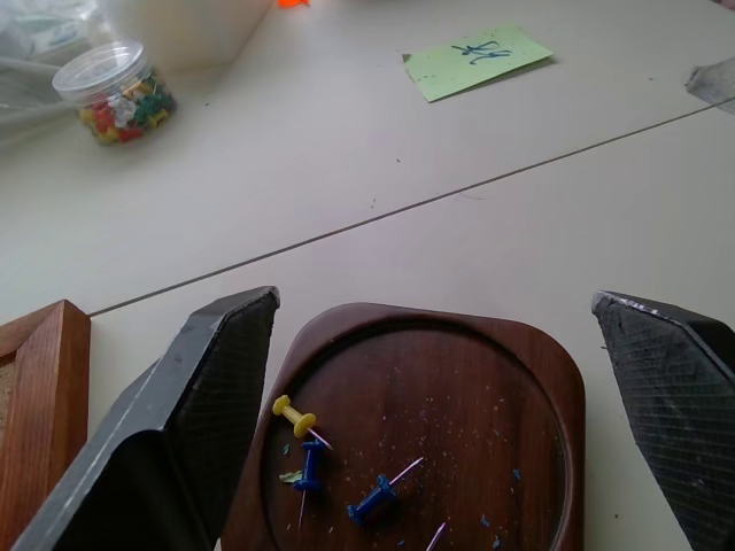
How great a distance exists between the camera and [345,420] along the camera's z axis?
14.7 cm

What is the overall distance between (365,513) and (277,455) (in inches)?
1.31

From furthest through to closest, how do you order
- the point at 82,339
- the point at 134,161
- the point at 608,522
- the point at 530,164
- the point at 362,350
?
the point at 134,161
the point at 530,164
the point at 82,339
the point at 362,350
the point at 608,522

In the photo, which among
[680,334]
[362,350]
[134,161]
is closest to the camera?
[680,334]

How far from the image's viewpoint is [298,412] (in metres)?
0.149

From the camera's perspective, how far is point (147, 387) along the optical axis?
0.061m

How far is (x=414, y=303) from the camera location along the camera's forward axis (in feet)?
0.590

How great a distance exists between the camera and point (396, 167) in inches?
9.36

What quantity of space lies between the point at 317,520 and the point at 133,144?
0.923 feet

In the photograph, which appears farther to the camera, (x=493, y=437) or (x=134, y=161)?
(x=134, y=161)

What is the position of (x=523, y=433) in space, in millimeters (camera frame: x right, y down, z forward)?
(47, 47, 132)

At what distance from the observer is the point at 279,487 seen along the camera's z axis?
0.450 ft

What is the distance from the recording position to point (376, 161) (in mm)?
244

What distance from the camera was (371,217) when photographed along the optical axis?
0.216 meters

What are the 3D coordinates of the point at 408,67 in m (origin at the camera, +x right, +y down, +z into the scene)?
(0.031, -0.140, 0.304)

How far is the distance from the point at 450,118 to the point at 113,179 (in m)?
0.213

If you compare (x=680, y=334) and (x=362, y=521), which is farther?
(x=362, y=521)

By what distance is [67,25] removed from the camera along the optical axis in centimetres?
35.0

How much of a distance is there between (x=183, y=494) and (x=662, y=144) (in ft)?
0.798

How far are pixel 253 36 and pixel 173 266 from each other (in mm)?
267

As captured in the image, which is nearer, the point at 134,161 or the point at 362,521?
the point at 362,521

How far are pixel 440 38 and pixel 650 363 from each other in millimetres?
305

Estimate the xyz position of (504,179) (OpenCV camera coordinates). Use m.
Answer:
(0.068, -0.045, 0.215)
